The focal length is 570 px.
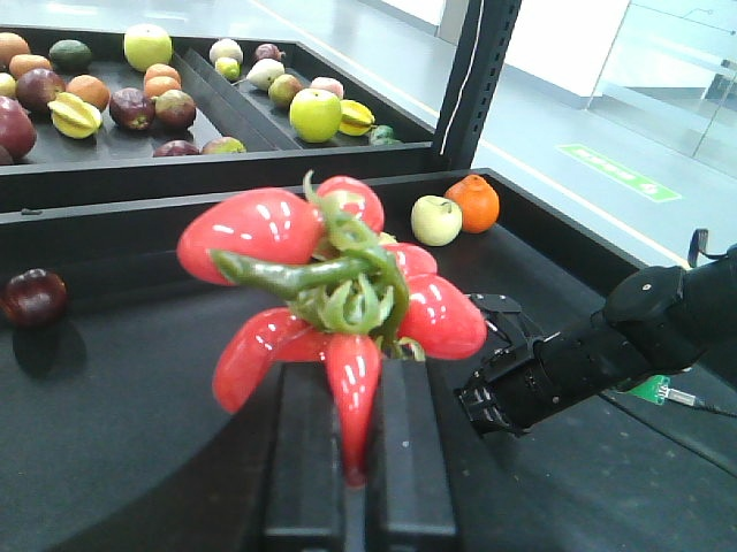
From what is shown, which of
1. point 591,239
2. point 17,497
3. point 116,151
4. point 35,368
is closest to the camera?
point 17,497

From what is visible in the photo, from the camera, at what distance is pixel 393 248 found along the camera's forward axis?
140mm

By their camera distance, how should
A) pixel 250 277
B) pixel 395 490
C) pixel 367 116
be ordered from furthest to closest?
pixel 367 116, pixel 250 277, pixel 395 490

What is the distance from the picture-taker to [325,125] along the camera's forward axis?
3.762 feet

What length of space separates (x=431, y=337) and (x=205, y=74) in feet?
4.374

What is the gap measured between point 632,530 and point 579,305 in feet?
1.226

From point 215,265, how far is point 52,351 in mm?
562

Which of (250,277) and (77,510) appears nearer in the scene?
(250,277)

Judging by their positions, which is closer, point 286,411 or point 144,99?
point 286,411

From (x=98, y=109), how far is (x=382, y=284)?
1.040 metres

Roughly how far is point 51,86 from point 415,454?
1136mm

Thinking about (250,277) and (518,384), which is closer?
(250,277)

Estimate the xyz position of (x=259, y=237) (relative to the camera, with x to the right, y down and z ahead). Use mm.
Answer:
(-20, -3, 121)

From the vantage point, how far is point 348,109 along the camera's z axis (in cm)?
123.1

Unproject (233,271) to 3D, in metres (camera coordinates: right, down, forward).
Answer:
(-0.025, 0.005, 0.118)

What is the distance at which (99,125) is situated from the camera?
39.24 inches

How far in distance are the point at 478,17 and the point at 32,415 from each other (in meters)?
0.826

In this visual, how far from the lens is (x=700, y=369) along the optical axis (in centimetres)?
75.7

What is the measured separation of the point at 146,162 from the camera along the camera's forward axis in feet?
2.720

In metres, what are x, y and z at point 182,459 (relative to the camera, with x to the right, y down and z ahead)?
(-0.154, 0.188, 0.511)

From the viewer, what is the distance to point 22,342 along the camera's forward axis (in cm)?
59.9

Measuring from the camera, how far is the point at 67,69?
1.265m

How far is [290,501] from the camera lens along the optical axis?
0.248 ft
